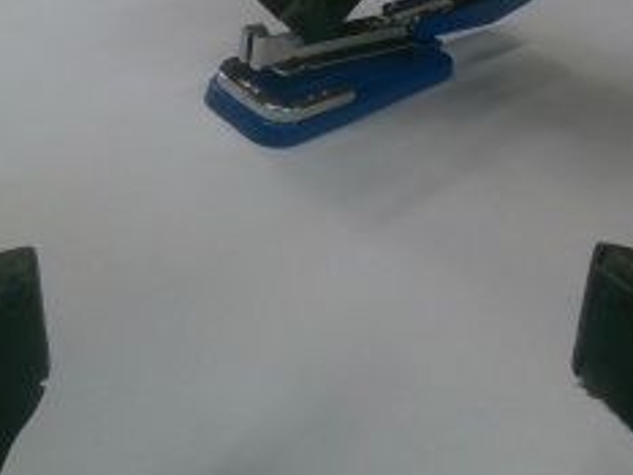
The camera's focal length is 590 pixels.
<question>How far off is the spot at x=267, y=351 from whoever took this picture?</question>
<answer>0.176 meters</answer>
<question>Which lies at a shorter distance from the camera: the stapler at x=368, y=52 or the spot at x=229, y=432?</question>
<answer>the spot at x=229, y=432</answer>
<question>the depth at the spot at x=566, y=373?</question>
<answer>0.190 meters</answer>
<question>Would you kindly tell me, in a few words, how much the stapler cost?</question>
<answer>Sorry, the photo can't tell.</answer>
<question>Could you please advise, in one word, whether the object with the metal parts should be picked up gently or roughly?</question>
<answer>Gently</answer>
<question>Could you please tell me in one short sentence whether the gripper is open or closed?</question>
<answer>The gripper is open.</answer>
